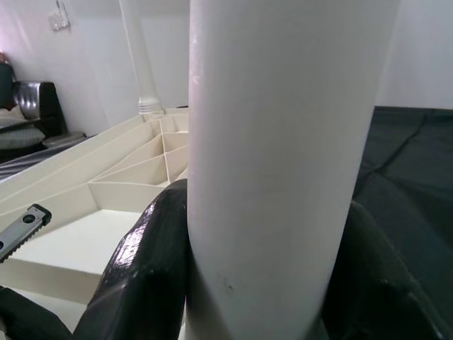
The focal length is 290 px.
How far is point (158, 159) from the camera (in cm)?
38.0
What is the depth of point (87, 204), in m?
0.334
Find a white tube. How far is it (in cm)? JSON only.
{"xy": [255, 159], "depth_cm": 5.3}
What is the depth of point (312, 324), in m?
0.064
